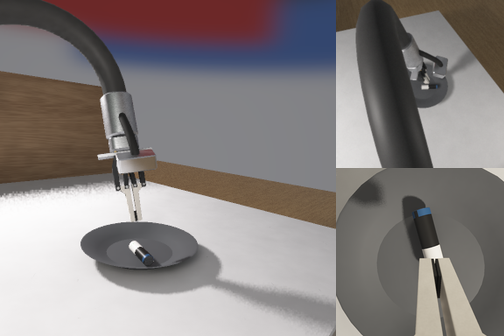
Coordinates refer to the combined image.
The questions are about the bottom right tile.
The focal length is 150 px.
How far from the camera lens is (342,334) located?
8.05 inches

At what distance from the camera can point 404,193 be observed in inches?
5.73

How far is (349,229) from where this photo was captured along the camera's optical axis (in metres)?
0.155

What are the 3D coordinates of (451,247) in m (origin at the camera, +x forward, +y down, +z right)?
(0.156, -0.005, 0.034)

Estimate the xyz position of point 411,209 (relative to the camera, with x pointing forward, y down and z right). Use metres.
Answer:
(0.154, -0.044, -0.009)

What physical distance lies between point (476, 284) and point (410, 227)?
3.68 inches

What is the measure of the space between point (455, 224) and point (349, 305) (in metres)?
0.147

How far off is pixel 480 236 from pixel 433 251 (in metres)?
0.051

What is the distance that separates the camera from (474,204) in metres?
0.138

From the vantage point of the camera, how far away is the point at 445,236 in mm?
155

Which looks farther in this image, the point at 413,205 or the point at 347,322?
the point at 347,322

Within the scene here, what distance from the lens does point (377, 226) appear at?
0.160 meters

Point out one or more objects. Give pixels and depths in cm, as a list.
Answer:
- plate (394,250): 16.7 cm
- battery (427,233): 13.8 cm

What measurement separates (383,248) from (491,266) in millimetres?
117

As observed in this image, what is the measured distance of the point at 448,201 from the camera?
0.144 m

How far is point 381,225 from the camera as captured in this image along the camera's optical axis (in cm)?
16.1
